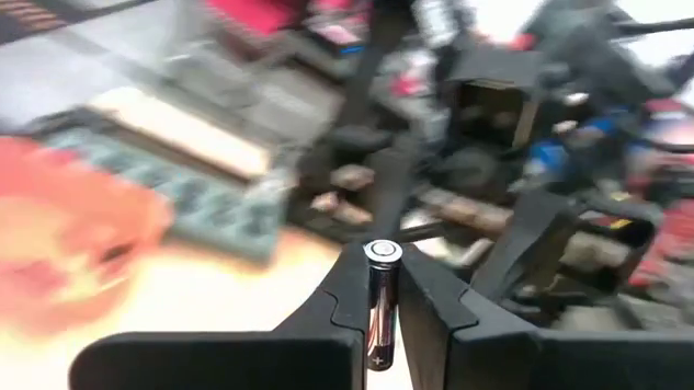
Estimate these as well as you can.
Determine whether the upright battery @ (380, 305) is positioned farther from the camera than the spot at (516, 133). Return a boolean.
False
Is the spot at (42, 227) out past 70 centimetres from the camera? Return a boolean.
False
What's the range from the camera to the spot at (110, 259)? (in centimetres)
43.0 centimetres.
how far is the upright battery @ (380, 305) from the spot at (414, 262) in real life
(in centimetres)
1.6 centimetres.
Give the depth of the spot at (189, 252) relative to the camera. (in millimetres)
503 millimetres.
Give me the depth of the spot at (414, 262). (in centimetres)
8.8 centimetres.
